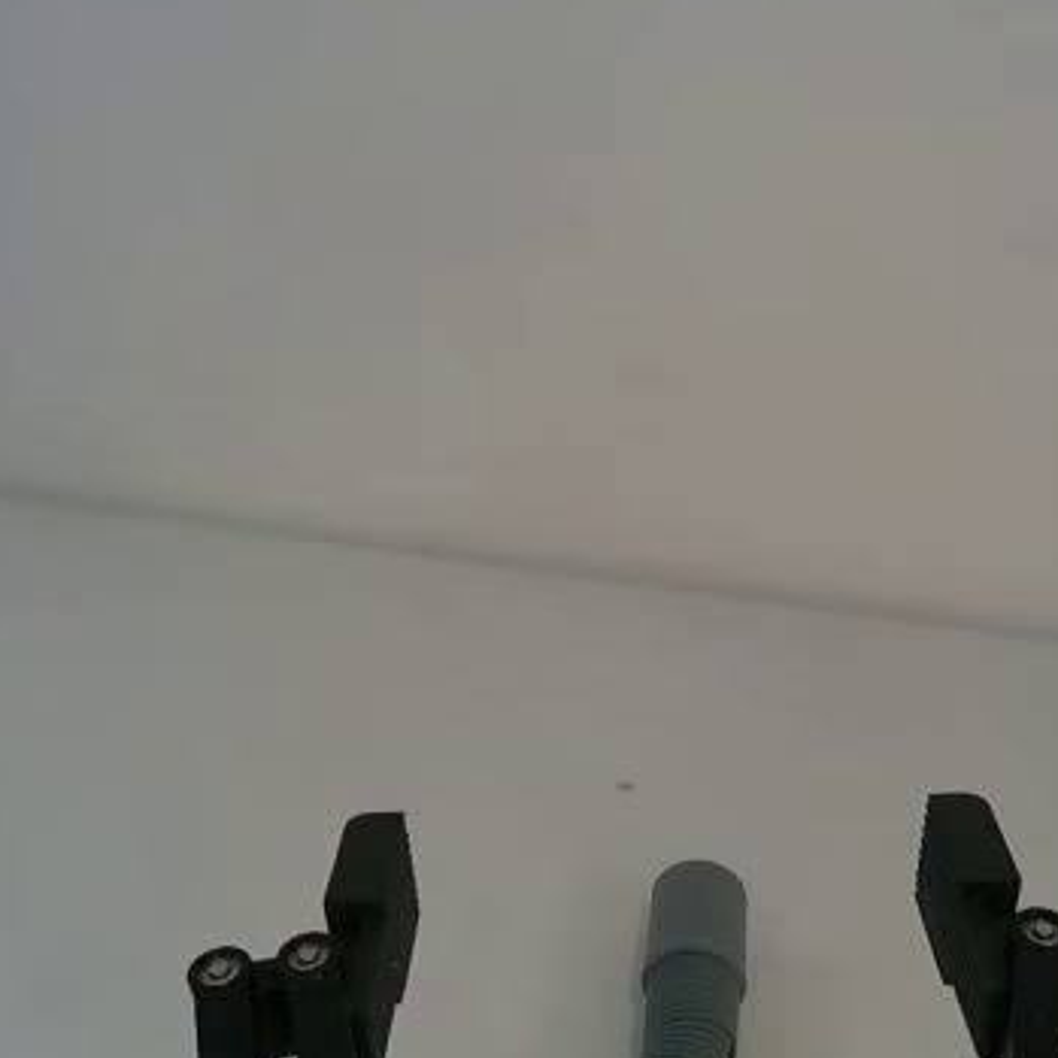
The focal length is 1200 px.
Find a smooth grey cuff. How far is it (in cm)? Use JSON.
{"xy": [698, 907], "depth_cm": 33.3}
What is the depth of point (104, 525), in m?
0.591
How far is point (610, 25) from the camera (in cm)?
43.1
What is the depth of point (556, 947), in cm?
35.6
